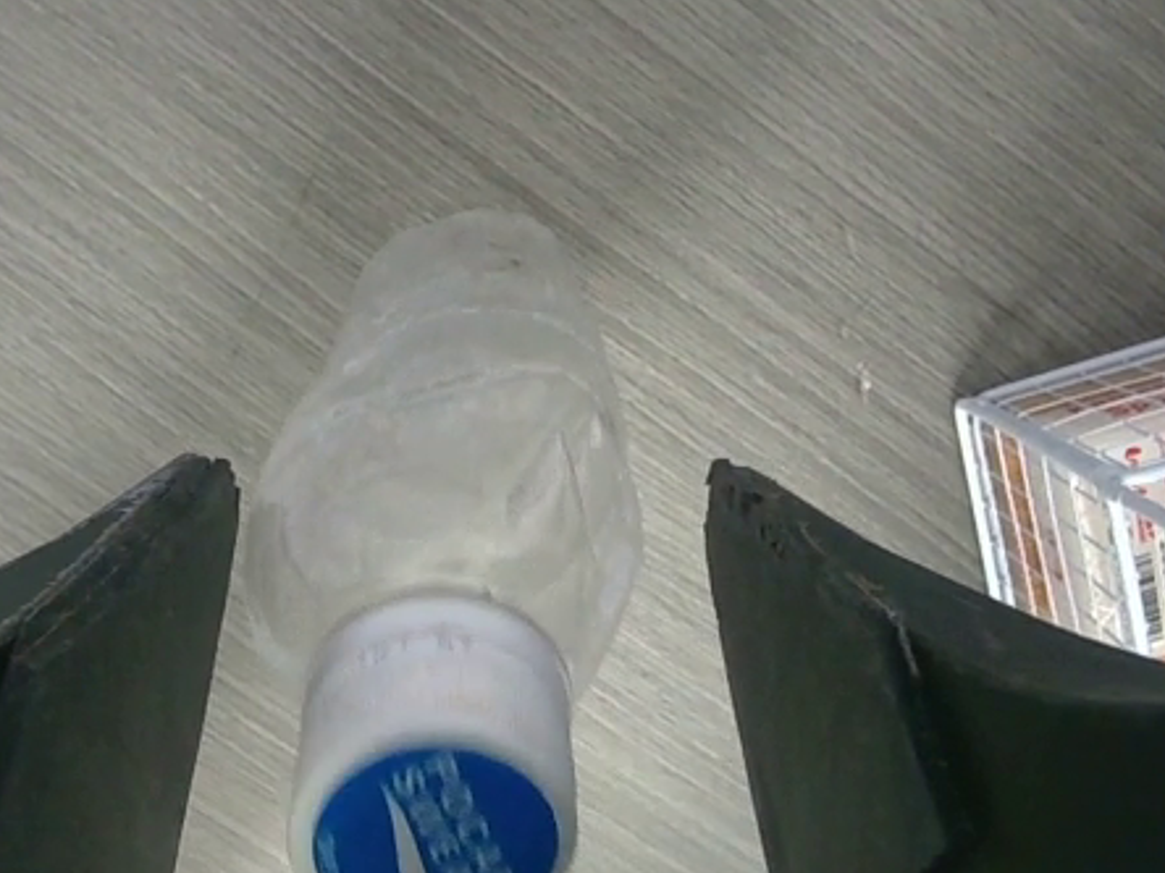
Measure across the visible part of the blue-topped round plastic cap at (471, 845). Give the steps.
True size ~ 2.3 cm
Edges: (313, 845), (562, 845)
Apparent size = 562 - 313 = 249 px
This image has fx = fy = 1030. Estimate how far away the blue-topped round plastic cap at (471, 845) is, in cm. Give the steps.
Distance from the camera = focal length * true size / apparent size = 1030 * 2.3 / 249 = 9.5 cm
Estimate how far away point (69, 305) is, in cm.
30.6
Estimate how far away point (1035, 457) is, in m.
0.272
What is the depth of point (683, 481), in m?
0.314
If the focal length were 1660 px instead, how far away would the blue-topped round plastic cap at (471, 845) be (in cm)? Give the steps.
Distance from the camera = focal length * true size / apparent size = 1660 * 2.3 / 249 = 15.3 cm
